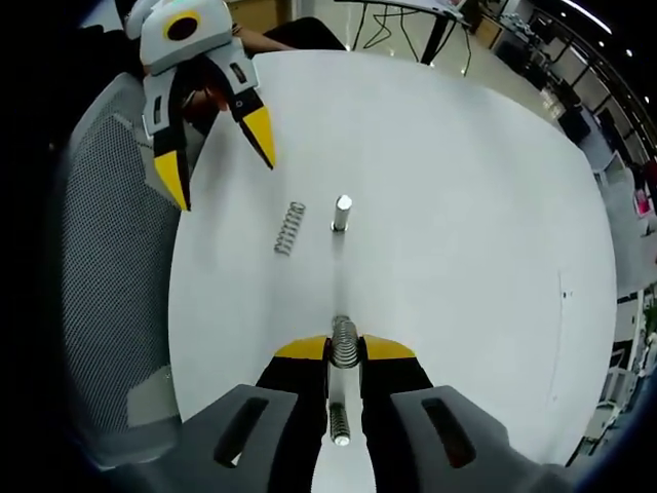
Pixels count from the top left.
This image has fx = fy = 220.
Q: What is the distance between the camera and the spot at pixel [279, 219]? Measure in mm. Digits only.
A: 215
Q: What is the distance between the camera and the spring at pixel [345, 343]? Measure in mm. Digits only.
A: 116
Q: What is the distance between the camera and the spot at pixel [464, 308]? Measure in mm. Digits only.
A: 199
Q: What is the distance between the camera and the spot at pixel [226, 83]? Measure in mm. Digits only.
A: 119
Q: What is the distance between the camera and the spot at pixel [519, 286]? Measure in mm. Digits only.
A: 209
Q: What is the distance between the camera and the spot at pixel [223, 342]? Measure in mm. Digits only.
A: 179
